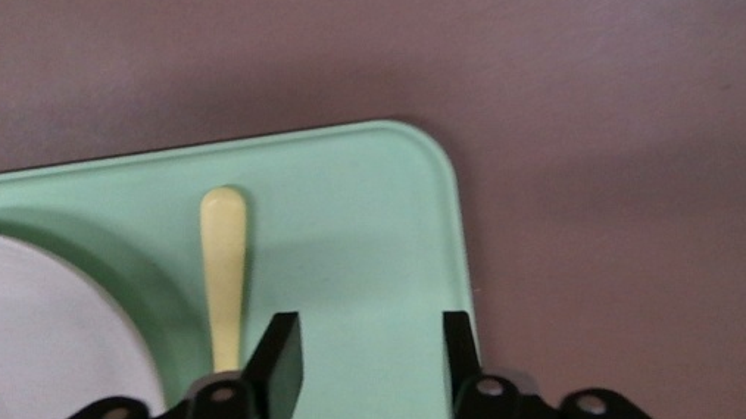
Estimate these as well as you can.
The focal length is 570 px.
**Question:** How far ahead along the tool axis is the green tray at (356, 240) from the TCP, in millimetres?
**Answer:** 119

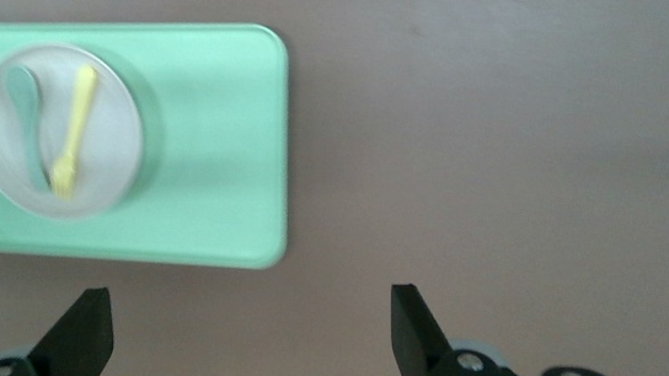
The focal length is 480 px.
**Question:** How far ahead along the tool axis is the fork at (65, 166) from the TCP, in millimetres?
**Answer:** 371

